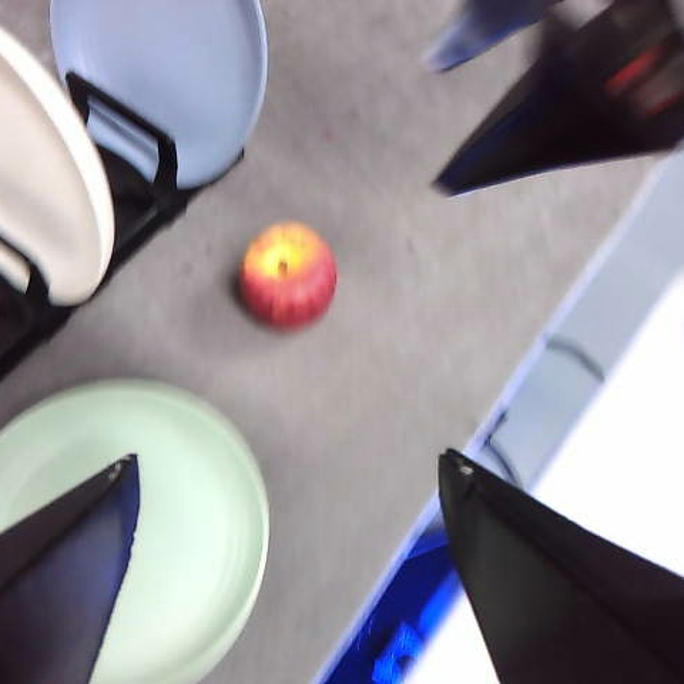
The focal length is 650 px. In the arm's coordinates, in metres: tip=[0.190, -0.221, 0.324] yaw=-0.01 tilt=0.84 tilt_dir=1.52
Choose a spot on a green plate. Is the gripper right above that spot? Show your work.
Green plate: at (200, 552)
Spot straight below the gripper: (275, 614)
Error right in the picture ≈ -0.049 m
Error up in the picture ≈ 0.037 m
Picture right, in the arm's axes = (cos(yaw), sin(yaw)) = (cos(-0.01), sin(-0.01)) = (1.000, -0.010)
Picture up, in the arm's axes = (-sin(yaw), cos(yaw)) = (0.010, 1.000)
Move = error right × picture right + error up × picture up = -0.049 × (1.000, -0.010) + 0.037 × (0.010, 1.000) = (-0.049, 0.037) m
Target = tip + move = (0.190, -0.221) + (-0.049, 0.037) = (0.141, -0.184) m
Distance to move = √((-0.049)² + 0.037²) = 0.061 m
Lined up (within 0.02 m)? 0.061 ≥ 0.02, so no
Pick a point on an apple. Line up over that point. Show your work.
Apple: at (288, 274)
Spot straight below the gripper: (275, 614)
Error right in the picture ≈ 0.008 m
Error up in the picture ≈ 0.212 m
Picture right, in the arm's axes = (cos(yaw), sin(yaw)) = (cos(-0.01), sin(-0.01)) = (1.000, -0.010)
Picture up, in the arm's axes = (-sin(yaw), cos(yaw)) = (0.010, 1.000)
Move = error right × picture right + error up × picture up = 0.008 × (1.000, -0.010) + 0.212 × (0.010, 1.000) = (0.010, 0.212) m
Target = tip + move = (0.190, -0.221) + (0.010, 0.212) = (0.200, -0.009) m
Distance to move = √(0.010² + 0.212²) = 0.212 m
Lined up before moving (within 0.02 m)? 0.212 ≥ 0.02, so no
